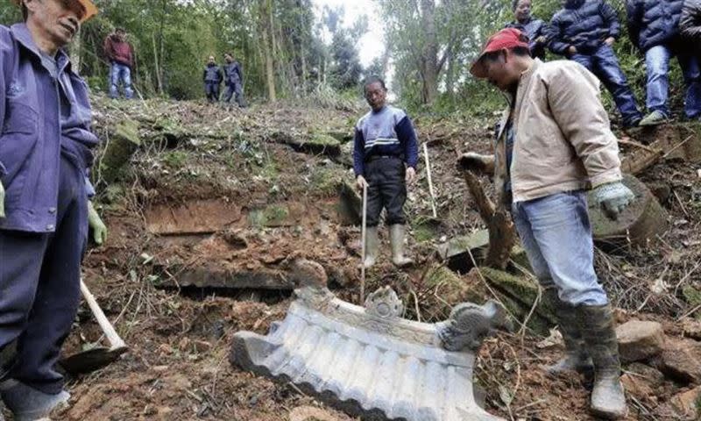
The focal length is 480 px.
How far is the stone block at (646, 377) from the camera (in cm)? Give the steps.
Edge pixels: (627, 365), (662, 384)
Real size ≈ 23.0 cm
Apparent size = √((662 − 627)² + (384 − 365)²) = 40 px
Distance = focal length × real size ÷ apparent size = 480 × 23.0 ÷ 40 = 276.0 cm
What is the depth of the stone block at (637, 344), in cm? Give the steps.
Edge pixels: (617, 340), (664, 340)
Real size ≈ 28.0 cm
Apparent size = 664 − 617 = 47 px
Distance = focal length × real size ÷ apparent size = 480 × 28.0 ÷ 47 = 286.0 cm
